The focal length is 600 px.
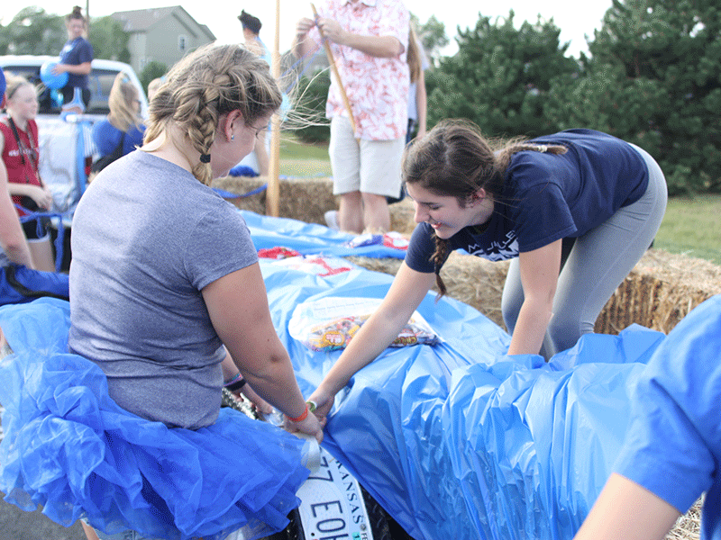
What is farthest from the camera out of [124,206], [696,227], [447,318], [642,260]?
[696,227]

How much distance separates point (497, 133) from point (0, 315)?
10.2 m

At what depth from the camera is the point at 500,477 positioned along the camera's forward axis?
4.60 ft

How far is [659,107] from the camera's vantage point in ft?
30.0

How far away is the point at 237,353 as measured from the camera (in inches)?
54.3

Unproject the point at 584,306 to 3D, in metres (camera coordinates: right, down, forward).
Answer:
(0.82, 0.13, 2.19)

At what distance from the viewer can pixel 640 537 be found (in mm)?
552

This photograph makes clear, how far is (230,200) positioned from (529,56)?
7.01 meters

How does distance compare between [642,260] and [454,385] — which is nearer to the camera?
[454,385]

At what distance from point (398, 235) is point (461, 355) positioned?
1.81 m

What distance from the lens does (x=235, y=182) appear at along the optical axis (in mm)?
6283

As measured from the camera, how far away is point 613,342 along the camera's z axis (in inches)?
69.9

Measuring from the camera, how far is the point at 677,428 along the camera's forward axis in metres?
0.55

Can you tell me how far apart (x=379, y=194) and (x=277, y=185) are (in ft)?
5.63

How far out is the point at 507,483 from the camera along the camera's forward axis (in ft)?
4.54

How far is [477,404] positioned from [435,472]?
272 mm

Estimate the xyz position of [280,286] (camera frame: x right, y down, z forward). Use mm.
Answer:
(-383, 80, 2903)

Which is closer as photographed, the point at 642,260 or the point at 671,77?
the point at 642,260

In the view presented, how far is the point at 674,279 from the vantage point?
3.06 meters

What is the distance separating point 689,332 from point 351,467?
1417 millimetres

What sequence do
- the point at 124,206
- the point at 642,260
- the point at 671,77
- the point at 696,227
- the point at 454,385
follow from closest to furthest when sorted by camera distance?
1. the point at 124,206
2. the point at 454,385
3. the point at 642,260
4. the point at 696,227
5. the point at 671,77

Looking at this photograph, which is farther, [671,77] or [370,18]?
[671,77]

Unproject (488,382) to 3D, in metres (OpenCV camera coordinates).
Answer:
(0.34, 0.30, 1.59)
